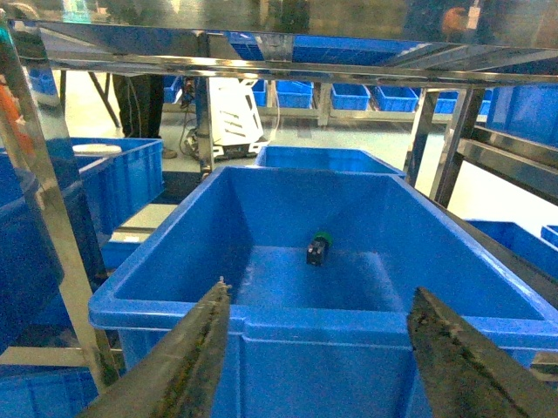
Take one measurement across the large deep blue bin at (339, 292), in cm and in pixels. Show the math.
True size ≈ 35.1 cm
Edges: (96, 292), (534, 292)
Size in the image = 534 - 96 = 438 px
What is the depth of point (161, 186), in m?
1.075
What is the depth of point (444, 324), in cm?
8.1
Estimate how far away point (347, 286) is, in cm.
61.1
